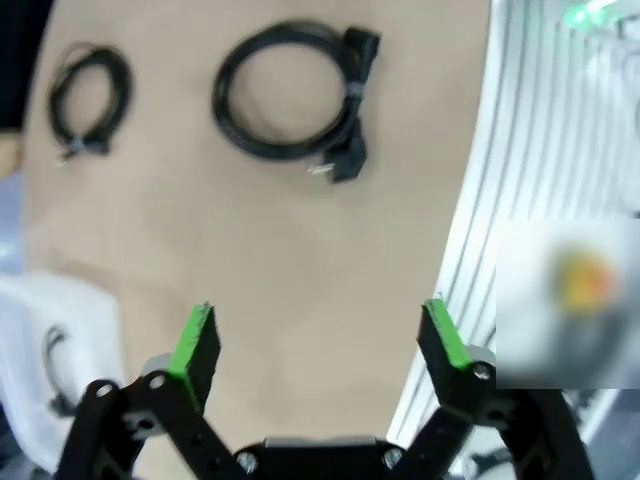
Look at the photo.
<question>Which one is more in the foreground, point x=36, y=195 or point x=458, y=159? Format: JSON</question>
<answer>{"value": "point x=458, y=159"}</answer>
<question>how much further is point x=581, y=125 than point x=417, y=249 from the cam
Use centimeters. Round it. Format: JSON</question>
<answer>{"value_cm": 7}</answer>
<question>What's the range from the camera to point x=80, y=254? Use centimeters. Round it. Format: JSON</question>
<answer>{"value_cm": 42}</answer>
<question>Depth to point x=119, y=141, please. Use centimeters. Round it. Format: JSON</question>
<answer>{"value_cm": 38}</answer>
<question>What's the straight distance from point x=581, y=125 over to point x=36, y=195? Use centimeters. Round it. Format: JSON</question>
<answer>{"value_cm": 83}</answer>
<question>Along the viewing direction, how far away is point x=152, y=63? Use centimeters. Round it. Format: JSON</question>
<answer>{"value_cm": 36}</answer>
